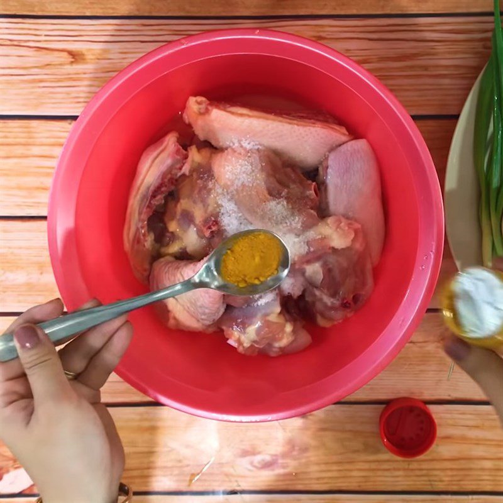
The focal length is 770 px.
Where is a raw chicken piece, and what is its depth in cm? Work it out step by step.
Pixel: (264, 131)
Endpoints: (183, 115), (348, 140)
Size in pixels = sqrt((348 - 183)**2 + (140 - 115)**2) = 167 px
True size ~ 11.8 cm
Distance = focal length * true size / size in pixels = 770 * 11.8 / 167 = 54.4 cm
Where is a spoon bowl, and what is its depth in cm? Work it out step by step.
Pixel: (229, 288)
Endpoints: (191, 278), (289, 261)
Size in pixels = sqrt((289 - 191)**2 + (278 - 261)**2) = 99 px
True size ~ 6.7 cm
Distance = focal length * true size / size in pixels = 770 * 6.7 / 99 = 52.1 cm
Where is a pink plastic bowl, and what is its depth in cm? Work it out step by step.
Pixel: (211, 356)
Endpoints: (120, 73), (371, 375)
Size in pixels = sqrt((371 - 120)**2 + (375 - 73)**2) = 393 px
True size ~ 26.5 cm
Distance = focal length * true size / size in pixels = 770 * 26.5 / 393 = 51.9 cm
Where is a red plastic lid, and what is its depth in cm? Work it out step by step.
Pixel: (407, 427)
Endpoints: (395, 399), (419, 455)
Size in pixels = sqrt((419 - 395)**2 + (455 - 399)**2) = 61 px
True size ~ 4.6 cm
Distance = focal length * true size / size in pixels = 770 * 4.6 / 61 = 58.1 cm
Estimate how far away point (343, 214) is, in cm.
55.7
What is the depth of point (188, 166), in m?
0.556
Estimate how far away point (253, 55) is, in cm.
51.6
